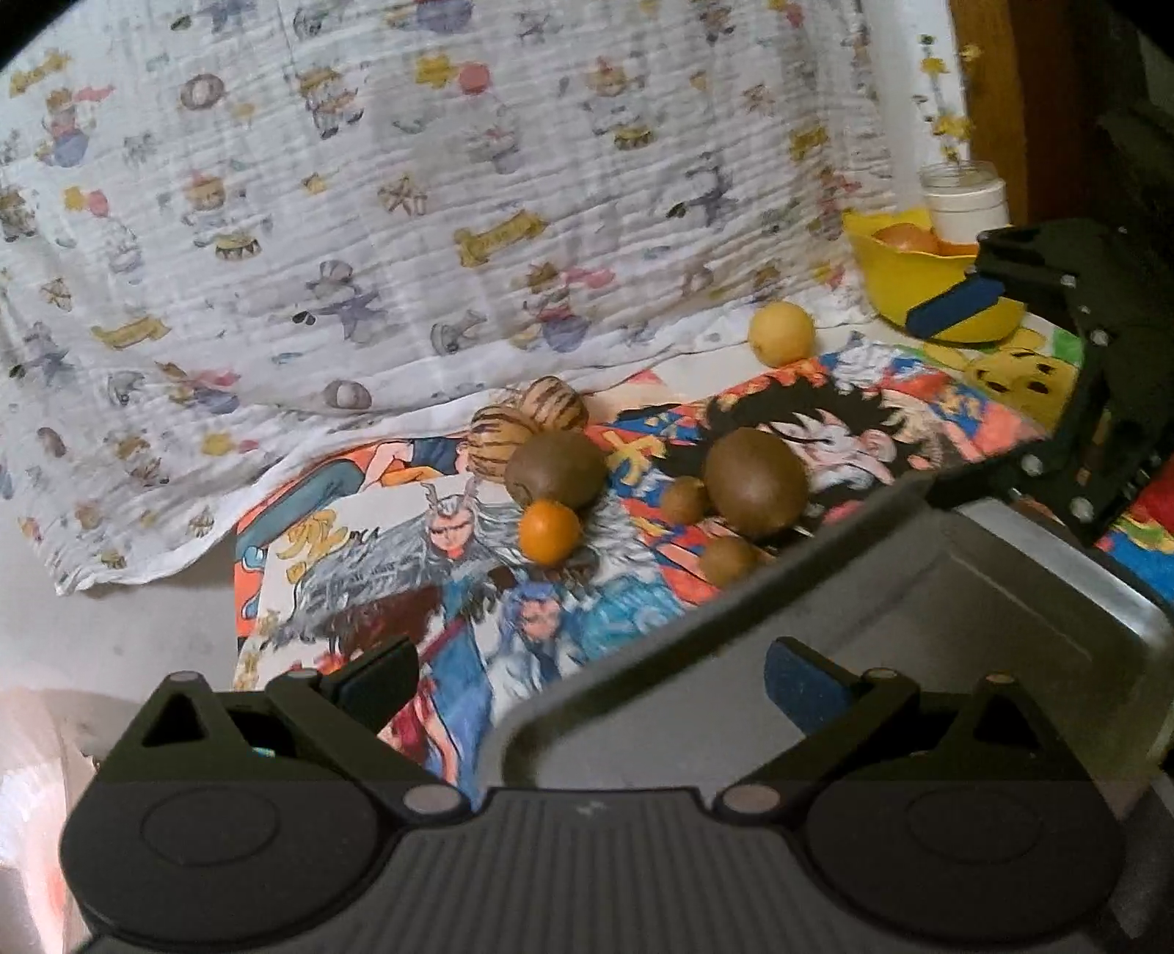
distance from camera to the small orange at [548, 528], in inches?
About 11.5 in from the camera.

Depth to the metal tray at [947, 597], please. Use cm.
It's 22.6 cm away.

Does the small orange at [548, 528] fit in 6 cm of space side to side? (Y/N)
Y

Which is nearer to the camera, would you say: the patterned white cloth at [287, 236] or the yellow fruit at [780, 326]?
The patterned white cloth, I think.

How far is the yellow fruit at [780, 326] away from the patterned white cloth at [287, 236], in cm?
That's roughly 38.9 cm.

